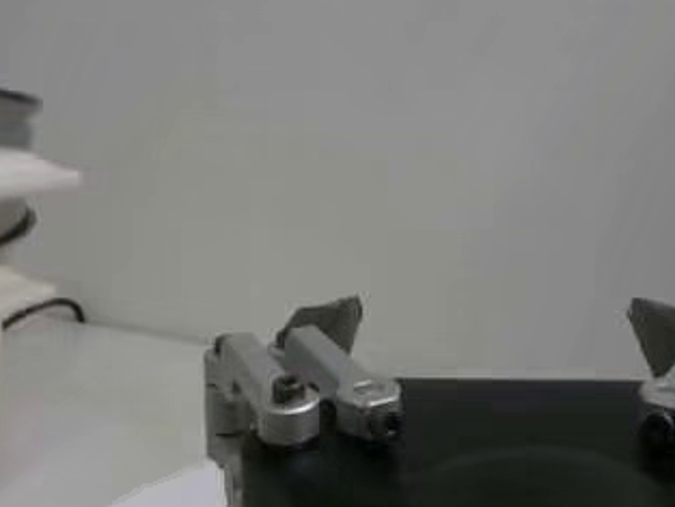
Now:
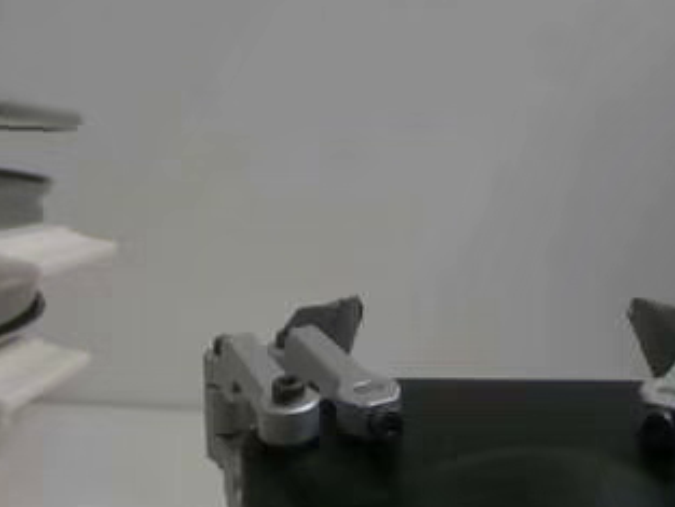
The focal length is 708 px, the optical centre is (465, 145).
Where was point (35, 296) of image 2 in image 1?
[24, 216]
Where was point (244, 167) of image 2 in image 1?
[293, 104]
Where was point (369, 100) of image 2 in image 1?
[424, 37]
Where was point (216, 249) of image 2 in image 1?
[263, 187]
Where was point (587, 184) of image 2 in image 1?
[667, 143]
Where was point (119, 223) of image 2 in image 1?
[172, 155]
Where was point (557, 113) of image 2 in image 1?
[636, 59]
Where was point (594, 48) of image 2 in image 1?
out of view
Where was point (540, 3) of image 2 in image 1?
out of view
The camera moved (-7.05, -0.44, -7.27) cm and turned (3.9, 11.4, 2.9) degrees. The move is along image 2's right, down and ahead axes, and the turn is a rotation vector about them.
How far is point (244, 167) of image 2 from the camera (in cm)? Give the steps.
Match in image 1: (293, 104)
Lens distortion: small
With the camera's turn undone = (293, 104) rotated by (-3.9, -11.4, -2.9) degrees = (134, 164)
Disparity in x = 134 - 244 = -110 px
Pixels from centre = 134 - 465 = -331 px
Depth = (focal length × move right - pixels from centre × move ahead) / disparity = (708 × (-7.05) - (-331) × (-7.27)) / (-110) = (-4991.4 - 2406.37) / (-110) = -7397.77 / (-110) = 67.3 cm
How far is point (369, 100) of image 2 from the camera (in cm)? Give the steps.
Match in image 1: (424, 37)
Lens distortion: small
With the camera's turn undone = (424, 37) rotated by (-3.9, -11.4, -2.9) degrees = (276, 89)
Disparity in x = 276 - 369 = -93 px
Pixels from centre = 276 - 465 = -189 px
Depth = (focal length × move right - pixels from centre × move ahead) / disparity = (708 × (-7.05) - (-189) × (-7.27)) / (-93) = (-4991.4 - 1374.03) / (-93) = -6365.43 / (-93) = 68.4 cm
